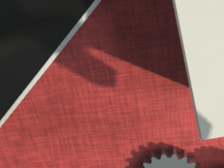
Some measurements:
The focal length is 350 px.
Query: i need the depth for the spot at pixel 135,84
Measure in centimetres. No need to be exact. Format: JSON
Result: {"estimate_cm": 18}
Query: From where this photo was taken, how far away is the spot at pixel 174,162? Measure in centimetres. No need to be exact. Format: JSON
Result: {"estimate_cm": 18}
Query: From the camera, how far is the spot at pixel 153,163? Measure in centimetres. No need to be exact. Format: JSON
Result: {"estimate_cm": 18}
